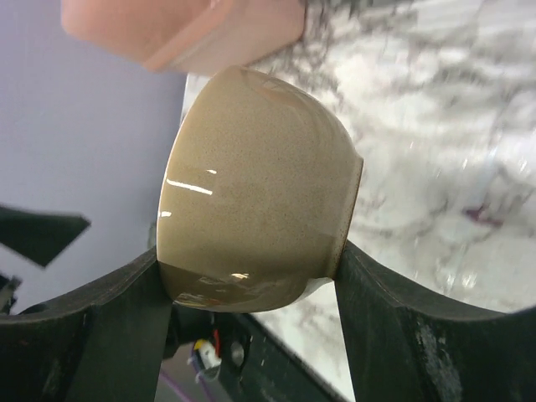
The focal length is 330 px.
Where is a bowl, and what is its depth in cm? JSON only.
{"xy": [260, 202], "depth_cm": 10.6}
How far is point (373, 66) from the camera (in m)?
0.30
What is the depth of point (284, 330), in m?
0.39
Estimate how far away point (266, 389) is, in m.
0.41
